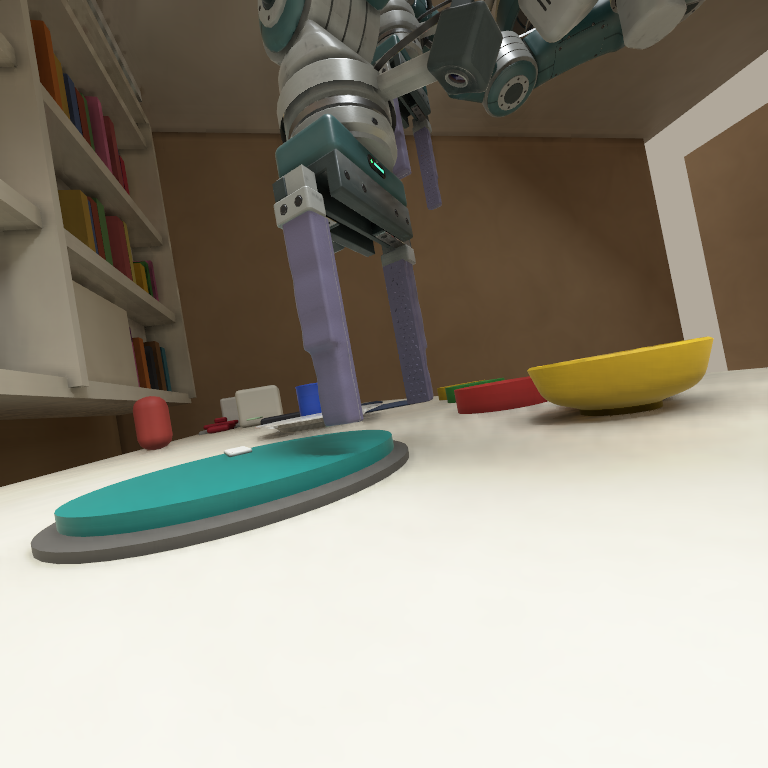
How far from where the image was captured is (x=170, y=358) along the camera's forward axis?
1.822 m

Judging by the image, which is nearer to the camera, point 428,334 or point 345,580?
point 345,580

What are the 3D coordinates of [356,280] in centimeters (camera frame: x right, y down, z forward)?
(-19.7, -74.0, 248.4)

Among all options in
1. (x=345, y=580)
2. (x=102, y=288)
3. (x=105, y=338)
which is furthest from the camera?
(x=102, y=288)

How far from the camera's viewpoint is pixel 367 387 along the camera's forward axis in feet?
8.042

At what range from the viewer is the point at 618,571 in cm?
6.1

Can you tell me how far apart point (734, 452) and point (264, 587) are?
14.2 cm

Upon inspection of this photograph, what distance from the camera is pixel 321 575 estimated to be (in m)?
0.079

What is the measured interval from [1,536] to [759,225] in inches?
203.98

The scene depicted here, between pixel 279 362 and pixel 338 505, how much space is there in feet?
7.542

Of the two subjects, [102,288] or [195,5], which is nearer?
[102,288]

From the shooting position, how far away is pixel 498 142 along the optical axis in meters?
2.858

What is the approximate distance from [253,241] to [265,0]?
2.406 meters

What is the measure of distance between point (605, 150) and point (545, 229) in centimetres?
105.5

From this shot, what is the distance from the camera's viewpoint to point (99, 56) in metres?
1.506

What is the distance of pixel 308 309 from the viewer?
16.1 cm

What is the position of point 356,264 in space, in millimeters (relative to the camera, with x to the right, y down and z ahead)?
(-197, -857, 2492)

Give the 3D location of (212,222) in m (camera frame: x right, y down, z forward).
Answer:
(-1.121, -1.056, 2.273)

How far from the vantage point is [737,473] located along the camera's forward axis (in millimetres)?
93

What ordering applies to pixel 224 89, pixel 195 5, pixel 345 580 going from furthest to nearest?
1. pixel 224 89
2. pixel 195 5
3. pixel 345 580

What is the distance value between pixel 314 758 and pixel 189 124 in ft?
9.923

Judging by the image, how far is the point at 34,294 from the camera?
859 mm
